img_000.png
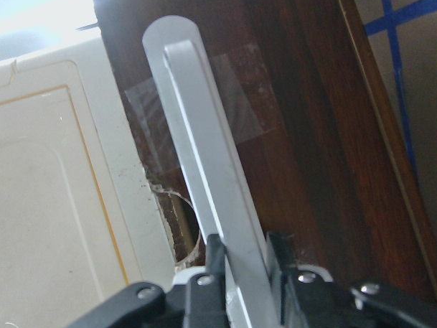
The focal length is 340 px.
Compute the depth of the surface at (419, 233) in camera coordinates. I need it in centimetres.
~27.3 centimeters
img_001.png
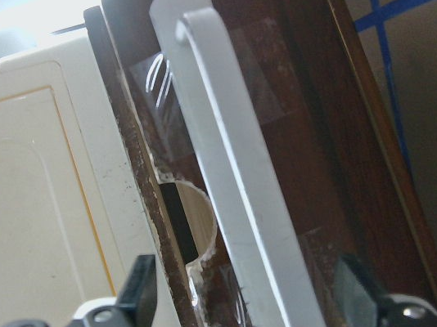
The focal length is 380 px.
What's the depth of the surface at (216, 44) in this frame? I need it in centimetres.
~14.7 centimeters
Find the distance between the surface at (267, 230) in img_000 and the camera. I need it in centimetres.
~26.5 centimeters
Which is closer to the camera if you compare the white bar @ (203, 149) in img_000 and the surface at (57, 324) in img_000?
The white bar @ (203, 149) in img_000
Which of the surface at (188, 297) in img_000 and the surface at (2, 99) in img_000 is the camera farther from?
The surface at (2, 99) in img_000
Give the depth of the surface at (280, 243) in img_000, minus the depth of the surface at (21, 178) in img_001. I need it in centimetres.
-14.7 centimeters
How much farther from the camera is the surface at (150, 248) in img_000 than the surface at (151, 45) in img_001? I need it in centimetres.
7.7 centimeters
